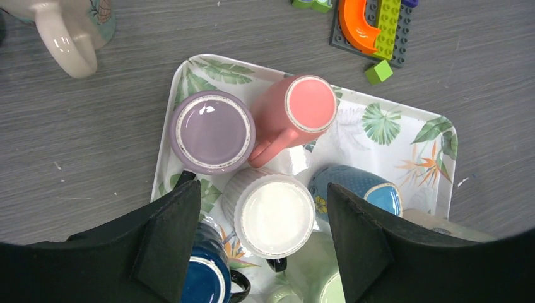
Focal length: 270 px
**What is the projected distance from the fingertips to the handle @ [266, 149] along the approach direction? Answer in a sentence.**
Only counting the approach direction, the handle @ [266, 149] is forward of the fingertip plane by 10.6 cm.

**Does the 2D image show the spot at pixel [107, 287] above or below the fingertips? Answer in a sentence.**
In the 2D image, the spot at pixel [107, 287] is below the fingertips.

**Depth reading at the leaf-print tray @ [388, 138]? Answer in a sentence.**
The distance between the lens and the leaf-print tray @ [388, 138] is 41.8 cm.

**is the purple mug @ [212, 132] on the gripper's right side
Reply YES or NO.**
NO

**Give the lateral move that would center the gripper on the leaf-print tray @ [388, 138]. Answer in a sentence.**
For the fingers to line up with the leaf-print tray @ [388, 138], the hand should shift 19.0 cm to the right.

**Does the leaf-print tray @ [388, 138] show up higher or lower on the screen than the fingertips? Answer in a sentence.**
In the 2D image, the leaf-print tray @ [388, 138] appears higher than the fingertips.

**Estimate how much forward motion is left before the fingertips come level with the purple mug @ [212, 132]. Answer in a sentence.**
Ignoring sideways offset, the purple mug @ [212, 132] is ahead of the fingertips along the gripper's axis by 10.0 cm.

